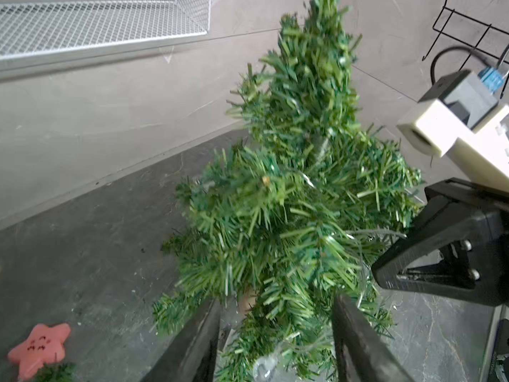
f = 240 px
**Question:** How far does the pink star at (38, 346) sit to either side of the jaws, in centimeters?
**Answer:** 30.7 cm to the left or so.

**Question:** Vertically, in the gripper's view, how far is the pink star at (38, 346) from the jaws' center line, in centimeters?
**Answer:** Target offset 23.5 cm down.

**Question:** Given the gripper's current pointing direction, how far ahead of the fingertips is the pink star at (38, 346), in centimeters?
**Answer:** Estimated 12.0 cm.

